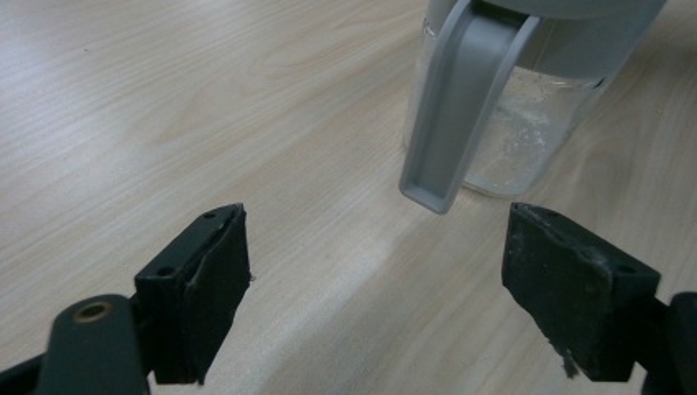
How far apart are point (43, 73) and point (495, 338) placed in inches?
11.21

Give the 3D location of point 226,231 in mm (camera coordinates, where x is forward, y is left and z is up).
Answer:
(82, 28, -8)

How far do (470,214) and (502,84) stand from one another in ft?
0.257

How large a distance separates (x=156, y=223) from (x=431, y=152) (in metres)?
0.119

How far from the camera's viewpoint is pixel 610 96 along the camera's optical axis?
223mm

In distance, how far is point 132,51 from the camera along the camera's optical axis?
23.4 cm

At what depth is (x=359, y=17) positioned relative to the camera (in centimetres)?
27.5

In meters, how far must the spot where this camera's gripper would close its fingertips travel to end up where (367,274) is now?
0.039

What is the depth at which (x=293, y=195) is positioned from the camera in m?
0.168

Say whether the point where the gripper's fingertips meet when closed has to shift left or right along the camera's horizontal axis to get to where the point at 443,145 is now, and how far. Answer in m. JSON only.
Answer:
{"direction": "right", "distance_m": 0.022}

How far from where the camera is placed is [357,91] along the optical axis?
0.218 meters

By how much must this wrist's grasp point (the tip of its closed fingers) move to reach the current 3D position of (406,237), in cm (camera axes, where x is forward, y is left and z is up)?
(4.2, -1.6, -1.0)

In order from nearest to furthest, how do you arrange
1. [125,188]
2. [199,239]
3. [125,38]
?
[199,239] → [125,188] → [125,38]

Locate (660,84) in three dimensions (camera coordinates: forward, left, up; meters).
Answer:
(0.234, -0.205, 0.075)

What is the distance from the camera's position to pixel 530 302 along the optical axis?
0.285ft

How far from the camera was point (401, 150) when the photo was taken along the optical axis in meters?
0.188

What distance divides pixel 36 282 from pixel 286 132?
0.124 metres

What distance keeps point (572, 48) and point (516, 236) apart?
0.062m

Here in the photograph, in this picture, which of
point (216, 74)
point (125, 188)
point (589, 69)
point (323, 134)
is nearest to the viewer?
point (589, 69)

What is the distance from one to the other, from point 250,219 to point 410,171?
0.242ft

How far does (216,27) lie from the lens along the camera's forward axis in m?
0.259

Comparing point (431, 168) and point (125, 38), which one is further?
point (125, 38)

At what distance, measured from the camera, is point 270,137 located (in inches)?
7.49

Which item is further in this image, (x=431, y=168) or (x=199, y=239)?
(x=431, y=168)

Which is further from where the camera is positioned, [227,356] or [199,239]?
[227,356]

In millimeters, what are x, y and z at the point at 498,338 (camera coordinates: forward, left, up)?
(131, -55, -52)

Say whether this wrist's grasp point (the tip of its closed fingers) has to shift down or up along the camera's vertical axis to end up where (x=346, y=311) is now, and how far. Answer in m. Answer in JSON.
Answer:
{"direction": "down", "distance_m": 0.036}
